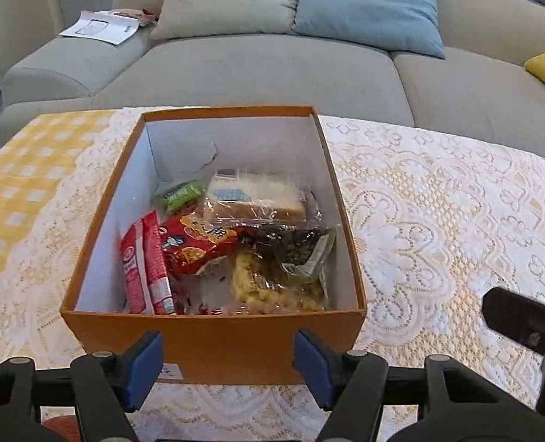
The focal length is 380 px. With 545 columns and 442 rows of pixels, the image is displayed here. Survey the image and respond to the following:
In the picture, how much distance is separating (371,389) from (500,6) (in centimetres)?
145.7

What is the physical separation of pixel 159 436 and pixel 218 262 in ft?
0.558

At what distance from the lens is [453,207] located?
0.489 meters

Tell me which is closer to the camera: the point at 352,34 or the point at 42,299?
the point at 42,299

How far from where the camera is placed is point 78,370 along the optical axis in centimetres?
8.2

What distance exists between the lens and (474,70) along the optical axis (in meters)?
0.891

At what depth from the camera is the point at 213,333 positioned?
24.2 centimetres

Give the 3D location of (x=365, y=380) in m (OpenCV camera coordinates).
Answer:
(0.024, 0.038, 0.085)

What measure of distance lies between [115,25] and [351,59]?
71.0cm

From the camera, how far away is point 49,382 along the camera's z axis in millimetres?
78

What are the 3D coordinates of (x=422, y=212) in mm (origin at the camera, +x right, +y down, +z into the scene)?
(200, -14, 479)

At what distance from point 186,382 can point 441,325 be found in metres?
0.257

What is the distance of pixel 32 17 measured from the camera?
2.052 m

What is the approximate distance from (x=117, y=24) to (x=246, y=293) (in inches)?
41.51

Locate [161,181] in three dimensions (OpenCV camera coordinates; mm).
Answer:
(-150, -55, 501)

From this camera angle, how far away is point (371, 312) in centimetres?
36.7

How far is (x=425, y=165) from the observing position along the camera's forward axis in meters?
0.559

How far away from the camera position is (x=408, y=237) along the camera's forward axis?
0.444 meters

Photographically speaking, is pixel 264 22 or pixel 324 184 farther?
pixel 264 22

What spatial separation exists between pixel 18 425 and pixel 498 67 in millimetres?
1292

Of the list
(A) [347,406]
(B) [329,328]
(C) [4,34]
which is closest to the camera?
(A) [347,406]

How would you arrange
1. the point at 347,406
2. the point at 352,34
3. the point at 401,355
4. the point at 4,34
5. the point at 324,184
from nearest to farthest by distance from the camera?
the point at 347,406 → the point at 401,355 → the point at 324,184 → the point at 352,34 → the point at 4,34
